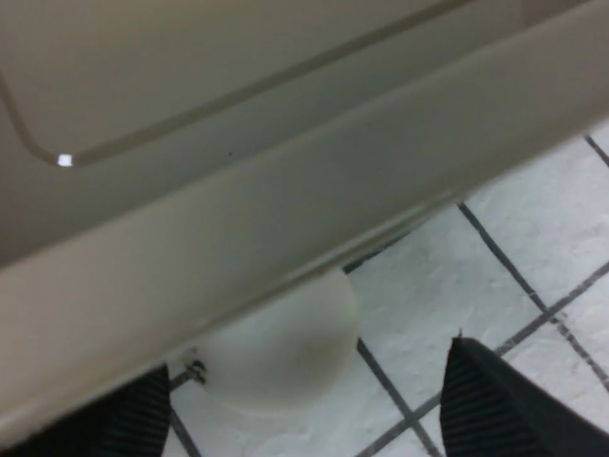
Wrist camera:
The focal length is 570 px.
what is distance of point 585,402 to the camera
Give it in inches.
The depth is 6.2 inches.
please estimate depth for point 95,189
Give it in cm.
Estimated at 15.2 centimeters.
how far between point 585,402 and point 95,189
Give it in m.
About 0.144 meters.
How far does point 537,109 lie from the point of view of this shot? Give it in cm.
It's about 7.1 centimeters away.
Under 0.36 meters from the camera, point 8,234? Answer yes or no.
yes
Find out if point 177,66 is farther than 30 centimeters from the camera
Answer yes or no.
no
